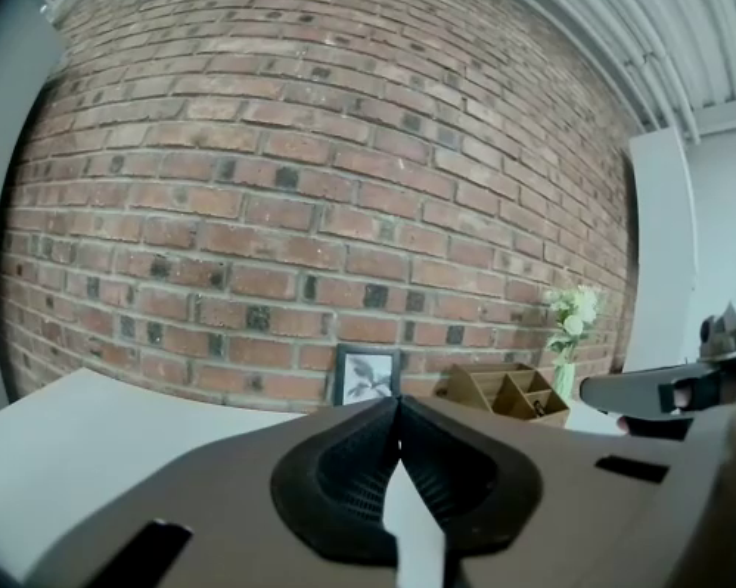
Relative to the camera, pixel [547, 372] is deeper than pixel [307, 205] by 16 cm.
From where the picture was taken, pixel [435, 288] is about 41 cm away.
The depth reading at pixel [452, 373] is 41 cm.
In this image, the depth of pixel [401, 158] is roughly 37 cm.
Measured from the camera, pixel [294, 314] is 36 cm away.
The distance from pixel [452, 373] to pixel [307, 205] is 41 cm.
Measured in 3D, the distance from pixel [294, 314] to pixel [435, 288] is 26 cm.
